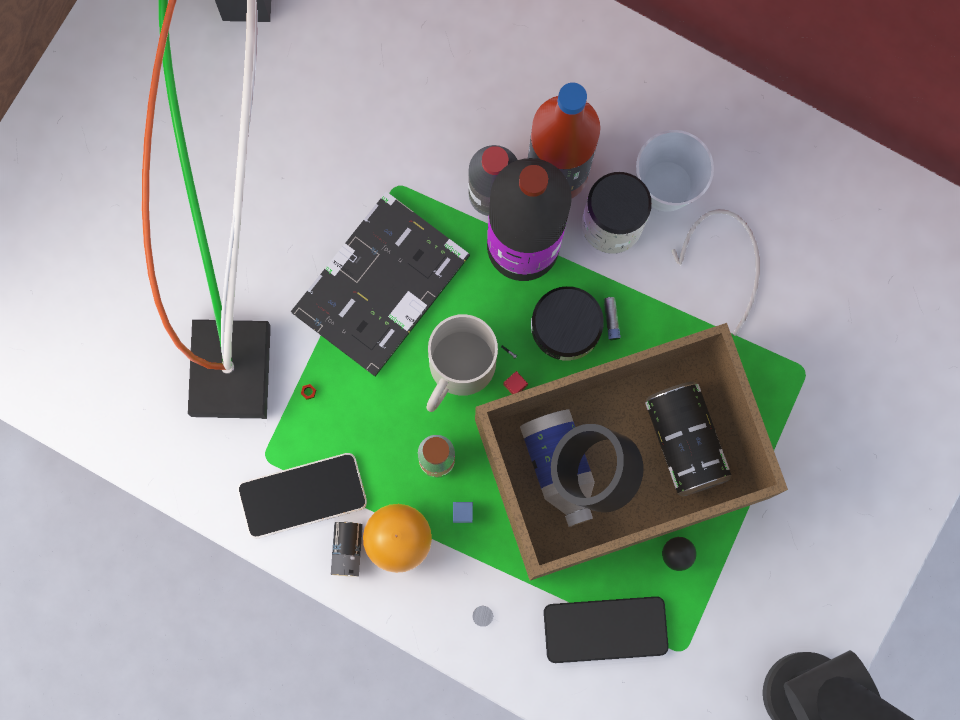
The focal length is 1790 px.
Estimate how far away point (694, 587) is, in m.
2.10
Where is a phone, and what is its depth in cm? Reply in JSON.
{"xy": [302, 495], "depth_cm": 210.5}
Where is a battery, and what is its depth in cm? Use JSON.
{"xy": [346, 549], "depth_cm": 207.1}
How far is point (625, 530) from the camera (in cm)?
210.8
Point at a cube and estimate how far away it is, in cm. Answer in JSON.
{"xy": [462, 512], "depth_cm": 208.9}
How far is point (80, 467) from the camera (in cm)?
304.7
